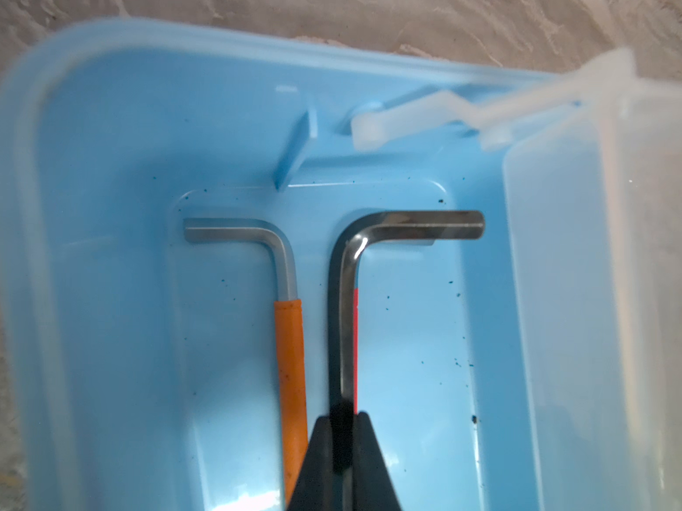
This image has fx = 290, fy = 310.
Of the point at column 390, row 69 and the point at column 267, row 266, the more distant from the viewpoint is the point at column 267, row 266.
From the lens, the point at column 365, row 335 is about 13.8 centimeters away.
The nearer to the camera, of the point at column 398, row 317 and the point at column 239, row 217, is the point at column 239, row 217.
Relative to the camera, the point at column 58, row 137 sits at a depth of 5.1 centimeters.
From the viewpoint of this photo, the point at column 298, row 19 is 13.8 centimeters away.
